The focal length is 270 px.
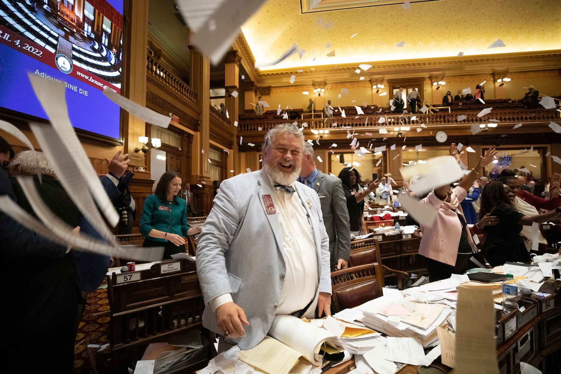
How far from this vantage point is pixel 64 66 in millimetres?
497

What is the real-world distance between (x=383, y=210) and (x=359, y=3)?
4.29 m

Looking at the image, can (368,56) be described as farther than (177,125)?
Yes

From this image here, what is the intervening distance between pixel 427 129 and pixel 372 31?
4.56 metres

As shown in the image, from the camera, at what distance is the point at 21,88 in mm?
458

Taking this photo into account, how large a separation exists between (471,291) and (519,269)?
2171 millimetres

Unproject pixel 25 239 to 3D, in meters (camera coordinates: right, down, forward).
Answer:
(-0.88, 0.18, 0.92)

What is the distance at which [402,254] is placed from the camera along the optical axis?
125 inches

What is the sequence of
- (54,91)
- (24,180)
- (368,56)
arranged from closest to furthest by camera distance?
(54,91) → (24,180) → (368,56)

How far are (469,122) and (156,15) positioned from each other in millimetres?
12476

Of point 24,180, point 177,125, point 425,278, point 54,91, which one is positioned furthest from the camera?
point 177,125

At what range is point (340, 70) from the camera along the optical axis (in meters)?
12.9

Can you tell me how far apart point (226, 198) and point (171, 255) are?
670 millimetres

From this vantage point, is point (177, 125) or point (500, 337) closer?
point (500, 337)

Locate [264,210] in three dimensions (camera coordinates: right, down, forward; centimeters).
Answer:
(-7, 11, 124)

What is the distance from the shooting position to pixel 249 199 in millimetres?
1244

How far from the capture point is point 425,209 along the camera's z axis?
0.57 metres

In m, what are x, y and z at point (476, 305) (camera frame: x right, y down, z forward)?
(0.27, 0.16, 0.36)

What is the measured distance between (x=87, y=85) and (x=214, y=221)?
0.70 m

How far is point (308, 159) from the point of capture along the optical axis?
226cm

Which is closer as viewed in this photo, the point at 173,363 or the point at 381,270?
the point at 173,363

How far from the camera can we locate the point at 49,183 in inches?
28.1

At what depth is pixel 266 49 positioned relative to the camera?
1.74 feet
